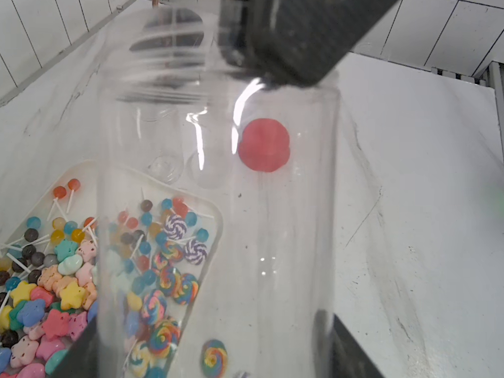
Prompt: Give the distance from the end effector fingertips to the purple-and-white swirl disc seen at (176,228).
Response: Roughly 0.048 m.

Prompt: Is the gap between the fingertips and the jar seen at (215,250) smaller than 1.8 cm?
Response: no

